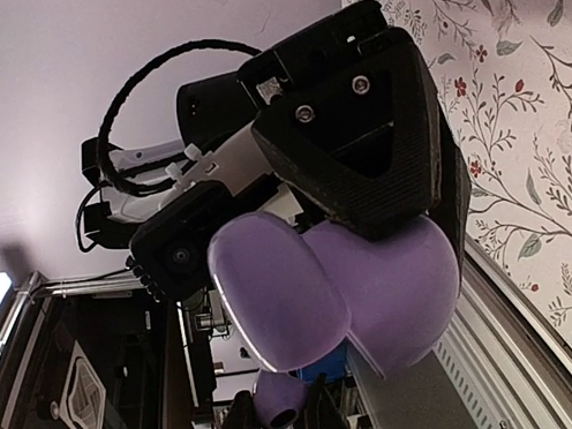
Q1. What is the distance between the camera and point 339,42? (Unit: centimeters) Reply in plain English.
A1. The distance from the camera to point 339,42 is 13.4 centimeters.

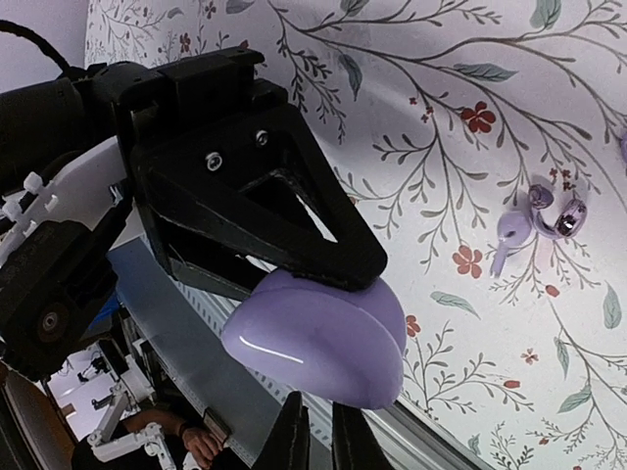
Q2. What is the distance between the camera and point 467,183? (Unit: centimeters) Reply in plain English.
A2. The distance from the camera to point 467,183 is 15.0 centimeters.

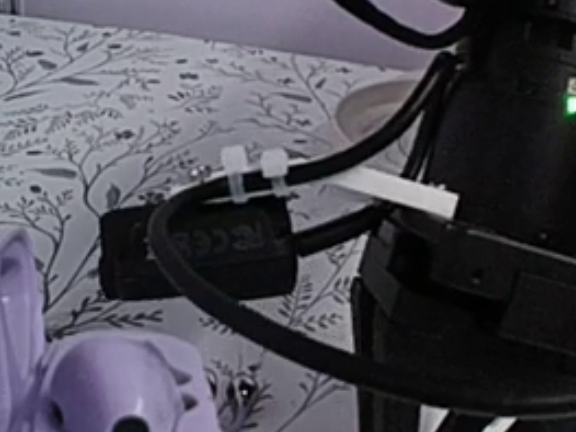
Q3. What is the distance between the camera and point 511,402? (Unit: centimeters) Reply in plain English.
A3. The distance from the camera to point 511,402 is 15.0 centimeters.

